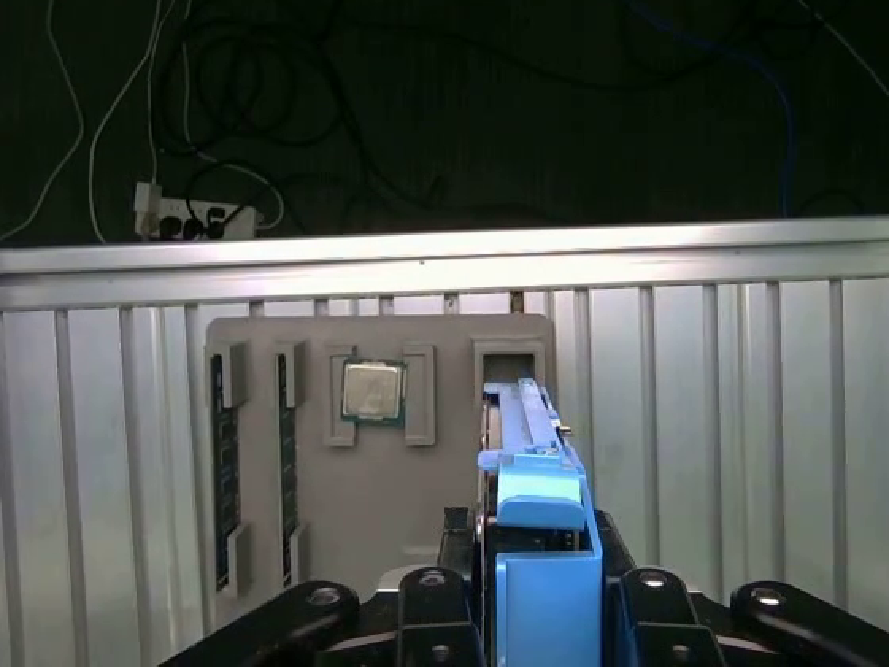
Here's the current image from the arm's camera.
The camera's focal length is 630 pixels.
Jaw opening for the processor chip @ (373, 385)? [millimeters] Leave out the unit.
35
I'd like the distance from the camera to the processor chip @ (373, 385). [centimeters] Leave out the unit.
36.5
